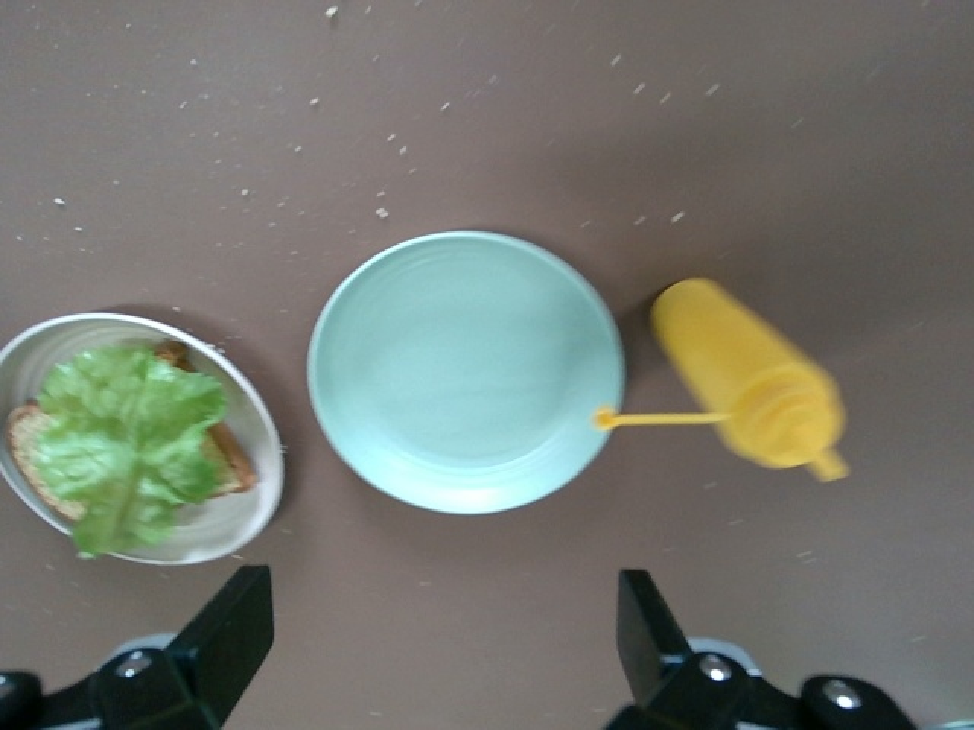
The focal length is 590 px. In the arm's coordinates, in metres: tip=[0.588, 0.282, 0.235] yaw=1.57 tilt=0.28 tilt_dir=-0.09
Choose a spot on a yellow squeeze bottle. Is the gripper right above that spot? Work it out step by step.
Yellow squeeze bottle: pixel (748, 388)
Where the gripper would land: (478, 321)
Gap right in the picture ~ 0.121 m
Gap up in the picture ~ 0.010 m, ignoring height (the point only appears below the landing spot because of the viewpoint)
Picture right, in the arm's axes = (cos(yaw), sin(yaw)) = (cos(1.57), sin(1.57)) = (0.001, 1.000)
Picture up, in the arm's axes = (-sin(yaw), cos(yaw)) = (-1.000, 0.001)
Move = gap right * picture right + gap up * picture up = 0.121 * (0.001, 1.000) + 0.010 * (-1.000, 0.001) = (-0.010, 0.121) m
Goal = tip + move = (0.588, 0.282) + (-0.010, 0.121) = (0.578, 0.403) m
Length of the move = sqrt((-0.010)**2 + 0.121**2) = 0.121 m
Lined up (within 0.02 m)? 0.121 >= 0.02, so no
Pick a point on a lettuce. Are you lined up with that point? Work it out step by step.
Lettuce: pixel (128, 434)
Where the gripper would land: (478, 321)
Gap right in the picture ~ -0.222 m
Gap up in the picture ~ -0.060 m
Picture right, in the arm's axes = (cos(yaw), sin(yaw)) = (cos(1.57), sin(1.57)) = (0.001, 1.000)
Picture up, in the arm's axes = (-sin(yaw), cos(yaw)) = (-1.000, 0.001)
Move = gap right * picture right + gap up * picture up = -0.222 * (0.001, 1.000) + (-0.060) * (-1.000, 0.001) = (0.060, -0.222) m
Goal = tip + move = (0.588, 0.282) + (0.060, -0.222) = (0.648, 0.060) m
Length of the move = sqrt(0.060**2 + (-0.222)**2) = 0.230 m
Lined up (within 0.02 m)? 0.230 >= 0.02, so no
